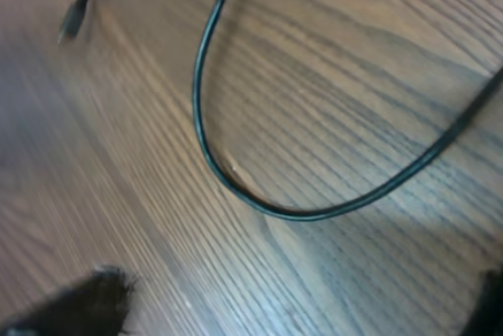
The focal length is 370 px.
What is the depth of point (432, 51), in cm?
17.5
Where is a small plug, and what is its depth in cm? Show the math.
Location: (77, 12)
Edges: (65, 37), (80, 4)
Apparent size = sqrt((80 - 65)^2 + (37 - 4)^2) = 36 px
True size: about 2.7 cm
Depth = focal length * true size / apparent size = 370 * 2.7 / 36 = 27.8 cm
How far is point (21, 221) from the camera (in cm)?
29.6
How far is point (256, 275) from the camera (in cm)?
20.6
